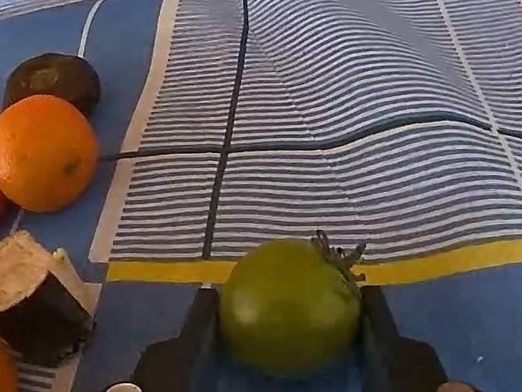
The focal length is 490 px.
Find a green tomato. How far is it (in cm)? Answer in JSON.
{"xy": [290, 305], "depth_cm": 9.7}
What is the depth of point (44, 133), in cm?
14.0
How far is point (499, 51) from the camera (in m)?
0.17
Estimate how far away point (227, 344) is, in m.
0.10
